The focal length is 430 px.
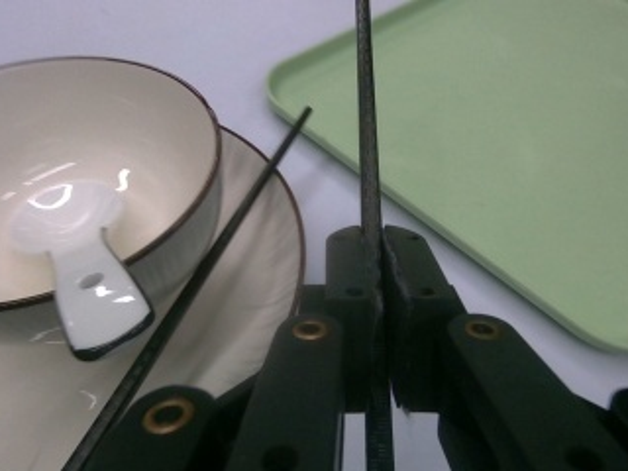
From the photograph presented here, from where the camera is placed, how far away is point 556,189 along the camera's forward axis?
24.7cm

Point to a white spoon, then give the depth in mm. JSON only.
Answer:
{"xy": [93, 295], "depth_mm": 100}

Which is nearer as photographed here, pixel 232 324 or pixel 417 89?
pixel 232 324

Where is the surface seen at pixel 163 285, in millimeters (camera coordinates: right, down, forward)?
(-50, 17, 143)

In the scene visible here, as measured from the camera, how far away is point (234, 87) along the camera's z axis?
0.939ft

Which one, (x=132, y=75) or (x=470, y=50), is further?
(x=470, y=50)

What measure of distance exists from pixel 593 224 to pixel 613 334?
0.067 meters

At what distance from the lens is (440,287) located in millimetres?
79

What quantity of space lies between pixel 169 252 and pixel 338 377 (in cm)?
8.6

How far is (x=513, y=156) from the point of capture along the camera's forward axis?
0.855 ft

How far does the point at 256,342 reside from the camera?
165 millimetres

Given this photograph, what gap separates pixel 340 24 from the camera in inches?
13.50

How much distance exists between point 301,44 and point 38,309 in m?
0.272

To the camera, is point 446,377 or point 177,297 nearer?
point 446,377

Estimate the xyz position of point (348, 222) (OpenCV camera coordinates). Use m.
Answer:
(0.018, -0.007, 0.226)

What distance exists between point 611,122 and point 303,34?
0.233 meters

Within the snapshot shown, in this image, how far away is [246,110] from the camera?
0.896ft

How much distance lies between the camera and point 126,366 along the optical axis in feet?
0.565
